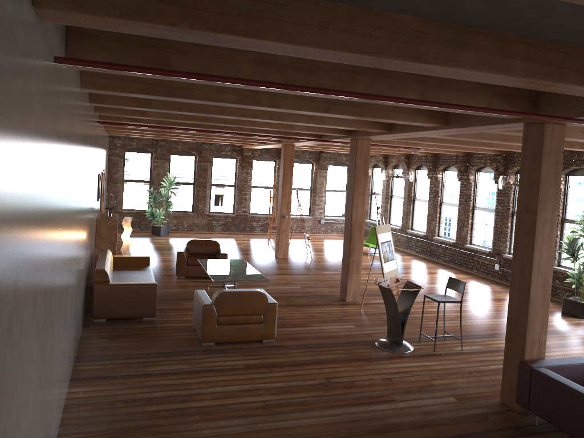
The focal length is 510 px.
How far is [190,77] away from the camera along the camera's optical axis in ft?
11.4

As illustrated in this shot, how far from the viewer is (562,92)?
3.70 meters

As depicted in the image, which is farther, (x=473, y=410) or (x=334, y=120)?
(x=334, y=120)

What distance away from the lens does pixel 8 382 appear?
7.32 feet

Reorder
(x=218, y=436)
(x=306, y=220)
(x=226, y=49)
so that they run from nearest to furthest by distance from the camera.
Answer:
(x=226, y=49)
(x=218, y=436)
(x=306, y=220)

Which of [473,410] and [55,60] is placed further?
[473,410]

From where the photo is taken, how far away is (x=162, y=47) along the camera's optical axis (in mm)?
3963

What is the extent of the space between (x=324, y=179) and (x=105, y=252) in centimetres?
1126

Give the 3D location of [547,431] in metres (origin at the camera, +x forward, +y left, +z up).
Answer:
(5.02, -2.53, -2.34)

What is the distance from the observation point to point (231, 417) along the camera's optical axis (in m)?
4.91

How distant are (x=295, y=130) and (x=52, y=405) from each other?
20.0ft

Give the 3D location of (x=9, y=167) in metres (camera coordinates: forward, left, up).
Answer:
(2.07, 1.16, 0.11)

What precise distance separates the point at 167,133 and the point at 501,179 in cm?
779

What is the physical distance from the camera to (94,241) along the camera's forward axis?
9.63 m

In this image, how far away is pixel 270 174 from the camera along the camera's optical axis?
18685 mm

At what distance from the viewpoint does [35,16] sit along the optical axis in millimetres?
2477

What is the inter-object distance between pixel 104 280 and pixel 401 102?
5523 mm

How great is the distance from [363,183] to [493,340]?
348 cm

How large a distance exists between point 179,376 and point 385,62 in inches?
171

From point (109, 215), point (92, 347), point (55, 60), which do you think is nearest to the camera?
point (55, 60)

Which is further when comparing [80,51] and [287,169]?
[287,169]

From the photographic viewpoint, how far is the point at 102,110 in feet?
26.1

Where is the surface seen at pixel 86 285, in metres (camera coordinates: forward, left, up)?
(7.85, 3.19, -1.40)
